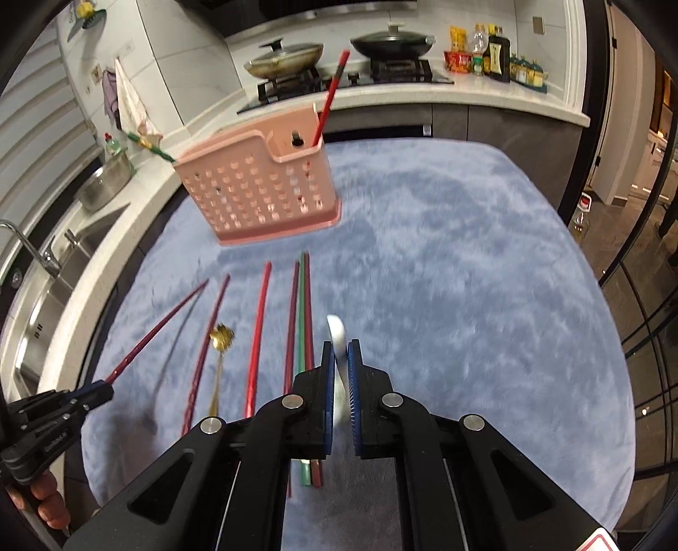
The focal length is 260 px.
**Question:** closest to cam between the surface at (384, 411) and the surface at (243, 208)?
**Answer:** the surface at (384, 411)

**Question:** Does the surface at (148, 289) sit beyond the 20 cm mark from the camera?
**Answer:** yes

**Question:** Is the distance from the camera to the surface at (538, 245) greater than the distance to the surface at (437, 166)?
**Answer:** no

**Question:** What depth does the camera see the surface at (468, 282) at?
**Answer:** 23.3 cm

**Question:** Let me know the depth of the surface at (458, 325).
**Answer:** 21.2 cm

**Question:** Now find how far the surface at (243, 208) is from the surface at (148, 289).
**Answer:** 21.5 cm

**Question:** how far between the surface at (468, 282) and the surface at (458, 325)
**Answer:** 4.8 cm

